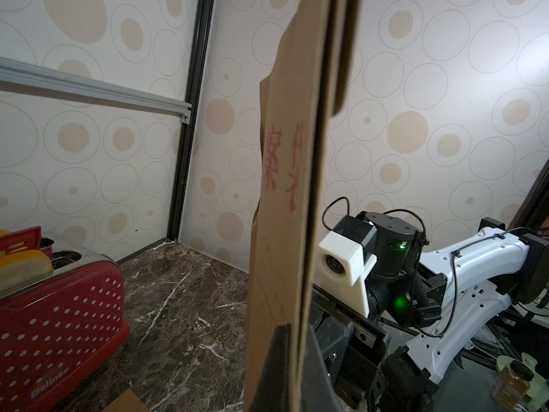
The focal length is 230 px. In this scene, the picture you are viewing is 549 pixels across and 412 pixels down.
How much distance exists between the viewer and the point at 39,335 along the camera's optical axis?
1.067ft

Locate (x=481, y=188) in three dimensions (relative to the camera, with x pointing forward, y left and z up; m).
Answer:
(0.583, -0.566, 0.045)

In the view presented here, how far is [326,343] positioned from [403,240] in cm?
12.8

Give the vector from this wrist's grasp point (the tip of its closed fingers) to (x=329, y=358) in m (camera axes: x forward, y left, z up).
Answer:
(0.094, -0.039, -0.068)

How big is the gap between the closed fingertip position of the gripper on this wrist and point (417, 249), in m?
0.216

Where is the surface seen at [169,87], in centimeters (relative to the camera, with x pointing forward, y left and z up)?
(70.1, 30.3, 32.4)

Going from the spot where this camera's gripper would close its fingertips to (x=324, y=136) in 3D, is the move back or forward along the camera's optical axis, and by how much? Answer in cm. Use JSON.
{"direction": "back", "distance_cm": 3.1}

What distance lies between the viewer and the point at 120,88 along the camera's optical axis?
0.554 metres

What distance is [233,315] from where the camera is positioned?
0.614m

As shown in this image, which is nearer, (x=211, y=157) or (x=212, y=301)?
(x=212, y=301)

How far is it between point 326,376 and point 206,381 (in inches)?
19.30

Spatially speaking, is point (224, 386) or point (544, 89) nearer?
point (224, 386)

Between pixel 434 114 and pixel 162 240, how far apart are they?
933 mm

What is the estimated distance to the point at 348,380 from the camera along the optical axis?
0.652 ft

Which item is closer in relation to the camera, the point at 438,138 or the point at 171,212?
the point at 438,138

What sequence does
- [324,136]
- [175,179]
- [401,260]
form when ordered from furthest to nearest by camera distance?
[175,179] → [401,260] → [324,136]

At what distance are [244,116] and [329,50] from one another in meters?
0.735

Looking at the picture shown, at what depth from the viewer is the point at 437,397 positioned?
523mm

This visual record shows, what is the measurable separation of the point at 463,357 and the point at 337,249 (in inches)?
32.76

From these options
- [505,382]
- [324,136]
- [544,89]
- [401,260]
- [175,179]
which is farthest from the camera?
[175,179]

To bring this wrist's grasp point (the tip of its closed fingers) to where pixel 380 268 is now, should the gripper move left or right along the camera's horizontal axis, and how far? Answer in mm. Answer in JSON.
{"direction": "right", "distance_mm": 109}

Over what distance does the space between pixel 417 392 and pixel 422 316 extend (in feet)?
0.831

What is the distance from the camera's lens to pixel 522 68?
50.5 centimetres

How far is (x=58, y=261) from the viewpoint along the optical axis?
376 millimetres

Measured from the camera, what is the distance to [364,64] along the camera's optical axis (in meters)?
0.612

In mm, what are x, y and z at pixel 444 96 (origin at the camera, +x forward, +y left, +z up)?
(567, -446, 269)

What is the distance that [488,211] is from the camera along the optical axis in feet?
1.932
